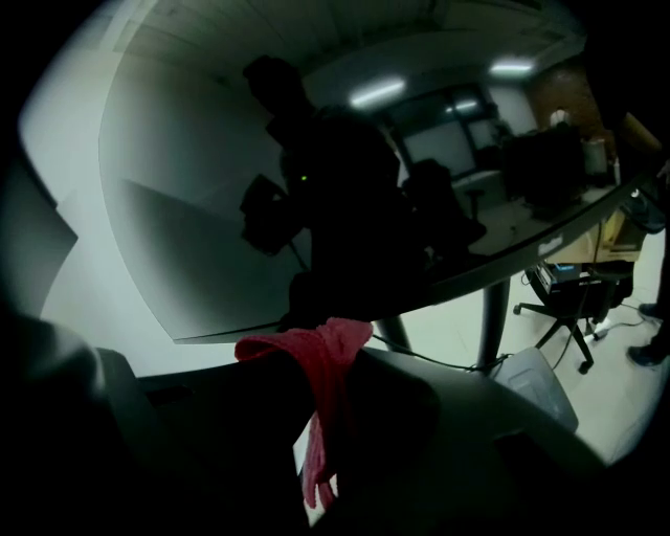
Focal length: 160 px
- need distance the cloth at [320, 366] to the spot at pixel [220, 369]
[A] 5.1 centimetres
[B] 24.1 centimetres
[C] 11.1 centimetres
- [A]
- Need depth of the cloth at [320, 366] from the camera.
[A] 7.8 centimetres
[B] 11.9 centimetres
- [A]
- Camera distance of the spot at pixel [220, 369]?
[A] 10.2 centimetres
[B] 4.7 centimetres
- [B]
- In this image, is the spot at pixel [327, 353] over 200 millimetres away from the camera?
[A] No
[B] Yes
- [A]
